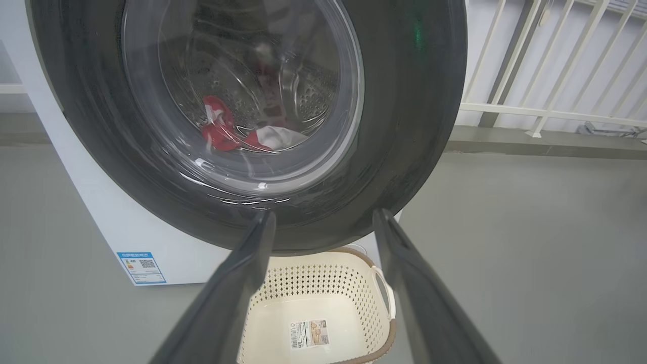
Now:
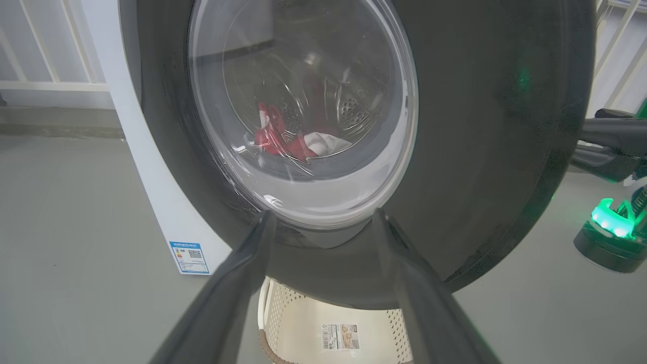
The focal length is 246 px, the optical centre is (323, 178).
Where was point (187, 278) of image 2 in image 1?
[142, 290]
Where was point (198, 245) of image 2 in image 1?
[149, 254]
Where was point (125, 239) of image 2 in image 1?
[71, 253]
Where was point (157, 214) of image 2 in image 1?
[99, 223]
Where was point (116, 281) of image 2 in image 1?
[62, 301]
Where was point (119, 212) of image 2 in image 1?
[63, 224]
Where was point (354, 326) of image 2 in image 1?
[323, 322]
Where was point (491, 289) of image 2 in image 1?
[454, 271]
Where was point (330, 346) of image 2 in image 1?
[299, 344]
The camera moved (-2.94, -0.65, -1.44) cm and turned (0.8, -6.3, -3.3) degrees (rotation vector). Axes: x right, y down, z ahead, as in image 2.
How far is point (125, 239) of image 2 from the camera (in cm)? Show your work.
In image 1: (71, 253)
Lens distortion: too large to triangulate
Estimated depth ≈ 70.5 cm
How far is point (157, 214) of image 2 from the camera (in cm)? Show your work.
In image 1: (99, 223)
Lens distortion: too large to triangulate
Estimated depth ≈ 48.8 cm
